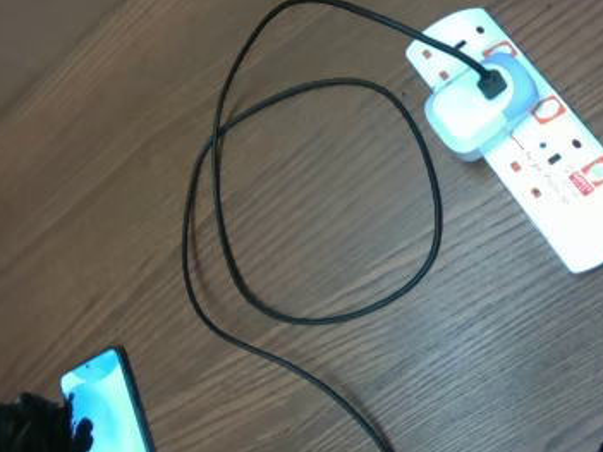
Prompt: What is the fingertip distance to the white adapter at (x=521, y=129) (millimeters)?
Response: 322 millimeters.

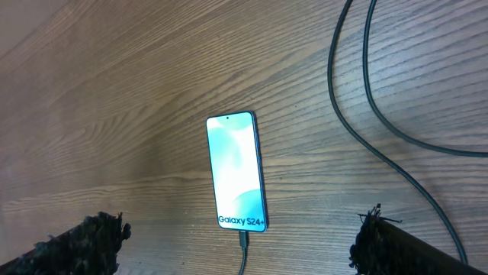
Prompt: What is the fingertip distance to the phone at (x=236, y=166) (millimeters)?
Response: 236 millimeters.

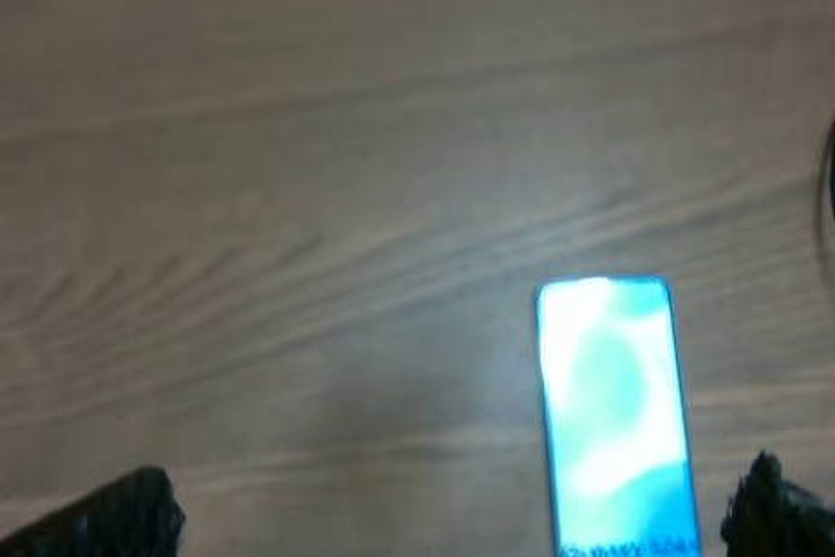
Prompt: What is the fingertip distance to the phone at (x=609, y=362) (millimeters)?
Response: 241 millimeters.

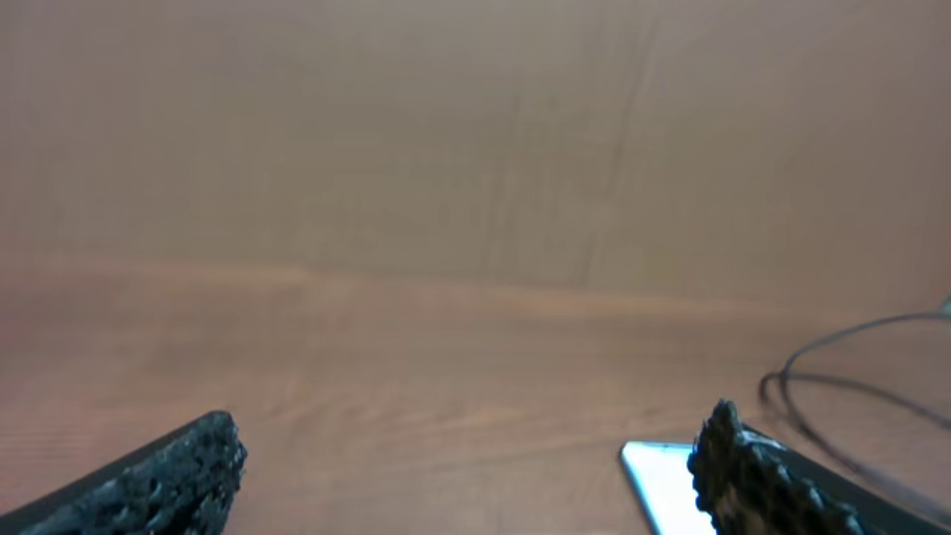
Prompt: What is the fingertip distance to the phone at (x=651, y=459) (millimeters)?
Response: 335 millimeters.

